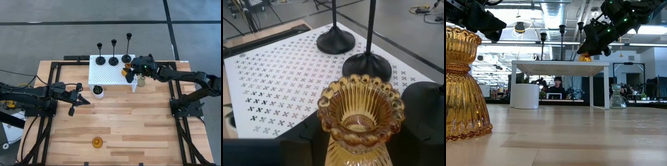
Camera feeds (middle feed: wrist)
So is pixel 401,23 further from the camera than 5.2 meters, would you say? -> No
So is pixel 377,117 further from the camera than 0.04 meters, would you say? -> Yes
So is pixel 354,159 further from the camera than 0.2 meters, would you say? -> No
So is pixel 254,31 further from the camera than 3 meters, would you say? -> No
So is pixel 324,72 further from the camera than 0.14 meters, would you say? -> Yes
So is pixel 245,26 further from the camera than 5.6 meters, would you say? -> No
